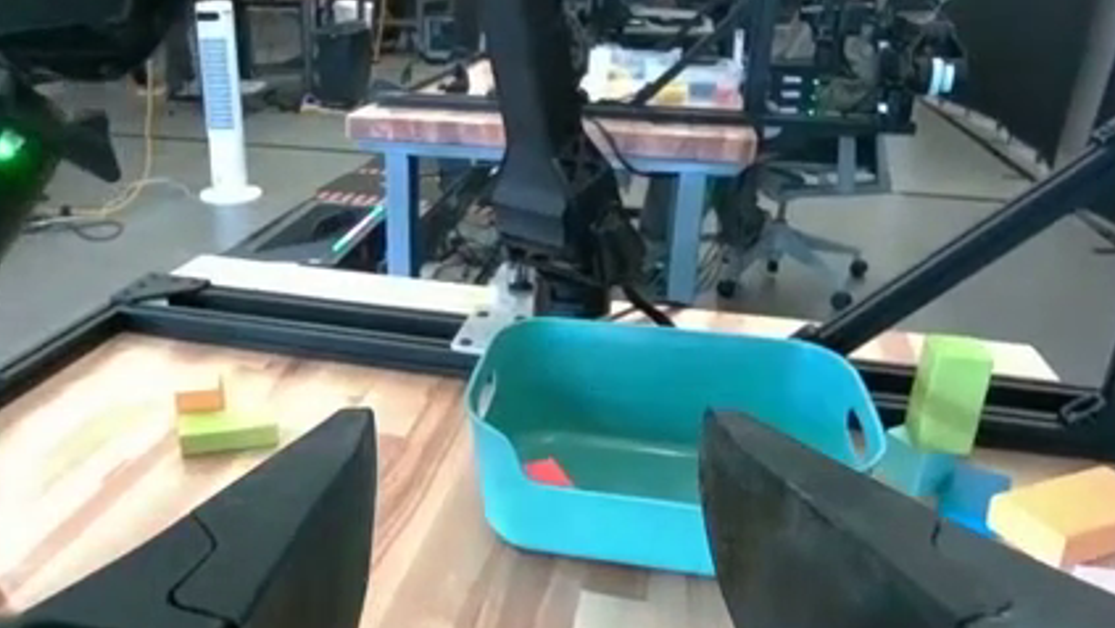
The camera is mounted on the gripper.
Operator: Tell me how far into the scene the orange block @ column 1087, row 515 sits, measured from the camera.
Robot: 307 millimeters
